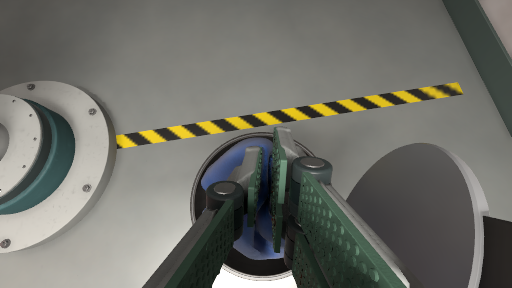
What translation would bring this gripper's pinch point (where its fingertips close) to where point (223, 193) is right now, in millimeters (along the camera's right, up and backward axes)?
(-24, -3, 56)

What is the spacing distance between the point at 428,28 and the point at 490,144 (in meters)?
0.484

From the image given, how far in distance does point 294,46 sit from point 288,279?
0.799m

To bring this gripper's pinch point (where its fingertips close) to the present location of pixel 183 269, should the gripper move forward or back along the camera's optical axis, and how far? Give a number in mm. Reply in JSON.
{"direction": "back", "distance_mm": 98}

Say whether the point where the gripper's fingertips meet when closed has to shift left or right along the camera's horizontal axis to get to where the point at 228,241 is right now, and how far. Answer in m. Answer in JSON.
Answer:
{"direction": "left", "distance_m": 0.021}

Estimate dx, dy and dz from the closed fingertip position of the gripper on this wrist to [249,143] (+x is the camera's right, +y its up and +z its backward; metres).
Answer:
(-0.014, 0.022, -0.035)

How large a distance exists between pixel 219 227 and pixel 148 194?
0.742 metres

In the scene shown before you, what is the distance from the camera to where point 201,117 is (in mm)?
828

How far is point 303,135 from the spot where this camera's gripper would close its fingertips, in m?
0.648

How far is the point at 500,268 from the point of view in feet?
0.443

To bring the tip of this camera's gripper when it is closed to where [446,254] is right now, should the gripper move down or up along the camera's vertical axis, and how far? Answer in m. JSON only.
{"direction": "down", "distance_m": 0.057}

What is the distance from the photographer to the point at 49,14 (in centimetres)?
97.7

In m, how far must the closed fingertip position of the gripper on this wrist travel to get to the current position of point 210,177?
0.101

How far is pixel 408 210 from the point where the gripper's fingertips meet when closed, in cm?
15.4

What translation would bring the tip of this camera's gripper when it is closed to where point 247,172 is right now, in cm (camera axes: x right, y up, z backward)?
(-1.3, 0.4, 3.2)

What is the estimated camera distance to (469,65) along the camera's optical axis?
2.850 feet

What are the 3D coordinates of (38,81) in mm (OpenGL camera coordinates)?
(-765, 220, -831)

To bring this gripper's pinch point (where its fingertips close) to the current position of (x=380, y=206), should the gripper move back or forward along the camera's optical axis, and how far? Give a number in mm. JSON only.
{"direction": "forward", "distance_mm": 102}

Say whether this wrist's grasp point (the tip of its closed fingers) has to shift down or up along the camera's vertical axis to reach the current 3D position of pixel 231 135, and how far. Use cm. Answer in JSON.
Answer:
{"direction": "up", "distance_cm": 5.0}

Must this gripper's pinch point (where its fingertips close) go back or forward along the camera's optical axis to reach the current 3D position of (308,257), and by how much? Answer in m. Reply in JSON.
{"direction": "back", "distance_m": 0.070}
